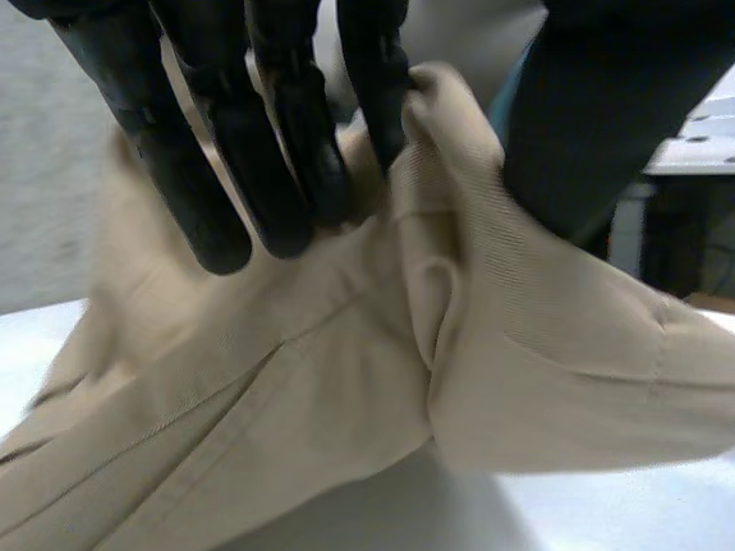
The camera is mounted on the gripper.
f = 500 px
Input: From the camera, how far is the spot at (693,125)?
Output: 1.631 meters or so.
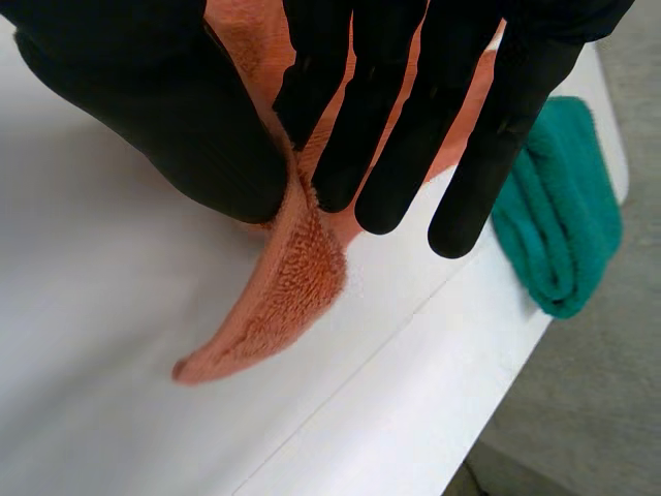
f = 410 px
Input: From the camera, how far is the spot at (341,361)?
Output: 0.252 meters or so.
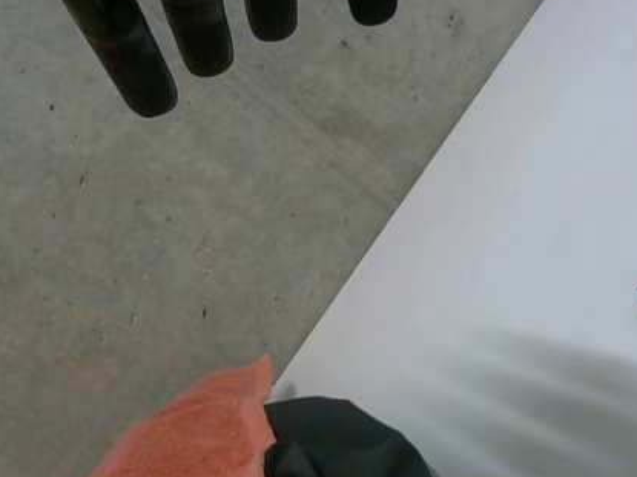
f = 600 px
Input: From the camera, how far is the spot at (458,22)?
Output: 0.677 meters or so.
